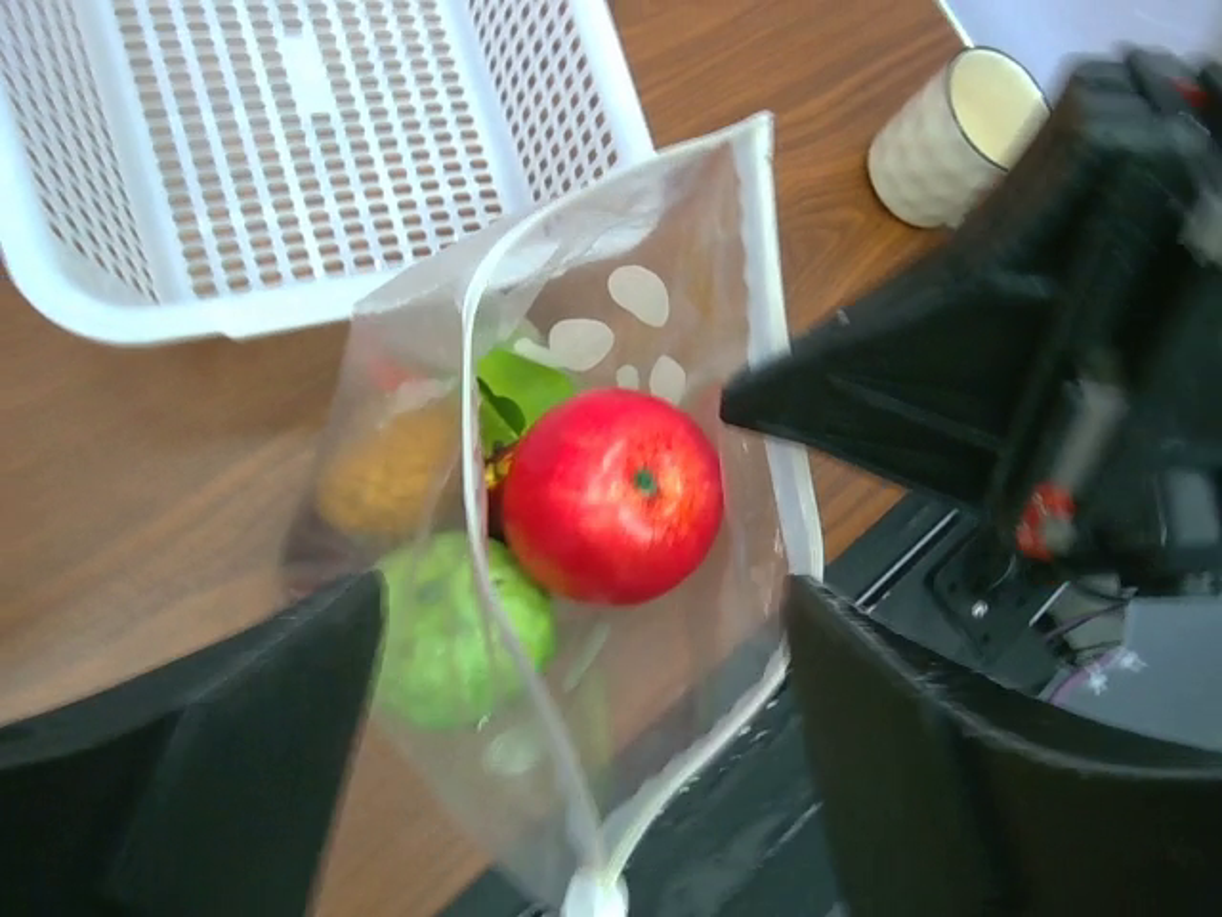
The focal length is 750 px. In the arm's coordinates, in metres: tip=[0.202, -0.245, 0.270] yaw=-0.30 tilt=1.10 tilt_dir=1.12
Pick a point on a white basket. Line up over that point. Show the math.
White basket: pixel (222, 167)
Spot straight below the gripper: (451, 622)
Error right in the image ~ -0.133 m
Error up in the image ~ 0.230 m
Image right, in the arm's axes = (cos(yaw), sin(yaw)) = (cos(-0.30), sin(-0.30)) = (0.955, -0.296)
Image up, in the arm's axes = (-sin(yaw), cos(yaw)) = (0.296, 0.955)
Move = error right * image right + error up * image up = -0.133 * (0.955, -0.296) + 0.230 * (0.296, 0.955) = (-0.059, 0.259) m
Goal = tip + move = (0.202, -0.245) + (-0.059, 0.259) = (0.143, 0.014) m
Length of the move = sqrt((-0.059)**2 + 0.259**2) = 0.266 m
Lined up before moving (within 0.02 m)? 0.266 >= 0.02, so no
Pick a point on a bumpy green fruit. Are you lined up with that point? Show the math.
Bumpy green fruit: pixel (447, 673)
Spot straight below the gripper: (451, 622)
Error right in the image ~ -0.014 m
Error up in the image ~ -0.020 m
Image right, in the arm's axes = (cos(yaw), sin(yaw)) = (cos(-0.30), sin(-0.30)) = (0.955, -0.296)
Image up, in the arm's axes = (-sin(yaw), cos(yaw)) = (0.296, 0.955)
Move = error right * image right + error up * image up = -0.014 * (0.955, -0.296) + (-0.020) * (0.296, 0.955) = (-0.019, -0.015) m
Goal = tip + move = (0.202, -0.245) + (-0.019, -0.015) = (0.183, -0.260) m
Length of the move = sqrt((-0.019)**2 + (-0.015)**2) = 0.024 m
Lined up (within 0.02 m)? 0.024 >= 0.02, so no
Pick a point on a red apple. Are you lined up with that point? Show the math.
Red apple: pixel (613, 482)
Spot straight below the gripper: (451, 622)
Error right in the image ~ 0.031 m
Error up in the image ~ 0.039 m
Image right, in the arm's axes = (cos(yaw), sin(yaw)) = (cos(-0.30), sin(-0.30)) = (0.955, -0.296)
Image up, in the arm's axes = (-sin(yaw), cos(yaw)) = (0.296, 0.955)
Move = error right * image right + error up * image up = 0.031 * (0.955, -0.296) + 0.039 * (0.296, 0.955) = (0.041, 0.028) m
Goal = tip + move = (0.202, -0.245) + (0.041, 0.028) = (0.243, -0.217) m
Length of the move = sqrt(0.041**2 + 0.028**2) = 0.050 m
Lined up (within 0.02 m)? 0.050 >= 0.02, so no
